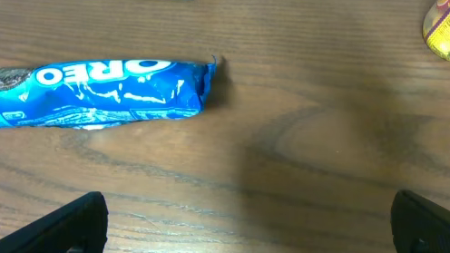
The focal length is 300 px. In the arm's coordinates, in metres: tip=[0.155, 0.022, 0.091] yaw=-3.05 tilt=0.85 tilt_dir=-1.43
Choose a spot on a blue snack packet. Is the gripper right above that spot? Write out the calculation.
Blue snack packet: pixel (95, 94)
Going straight down, the gripper lands at: (253, 226)
Gap right in the picture: about -0.097 m
Gap up in the picture: about 0.073 m
Picture right, in the arm's axes = (cos(yaw), sin(yaw)) = (cos(-3.05), sin(-3.05)) = (-0.996, -0.091)
Picture up, in the arm's axes = (-sin(yaw), cos(yaw)) = (0.091, -0.996)
Move = gap right * picture right + gap up * picture up = -0.097 * (-0.996, -0.091) + 0.073 * (0.091, -0.996) = (0.103, -0.064) m
Target = tip + move = (0.155, 0.022) + (0.103, -0.064) = (0.258, -0.042) m
Length of the move = sqrt(0.103^2 + (-0.064)^2) = 0.121 m
Lined up (within 0.02 m)? 0.121 >= 0.02, so no
